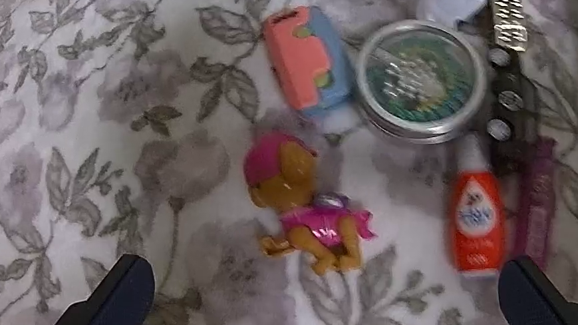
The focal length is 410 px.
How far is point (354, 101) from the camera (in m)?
0.241
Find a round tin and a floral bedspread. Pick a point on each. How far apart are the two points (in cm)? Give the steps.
Round tin: at (419, 76), depth ≈ 21.1 cm
Floral bedspread: at (83, 94), depth ≈ 27.5 cm
Difference in the image plane ≈ 23.6 cm
Depth difference = 27.5 - 21.1 = 6.4 cm
Straight-line distance = √(difference in the image plane² + depth difference²) = √(23.6² + 6.4²) = 24.5 cm
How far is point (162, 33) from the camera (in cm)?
28.4
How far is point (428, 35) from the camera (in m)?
0.218
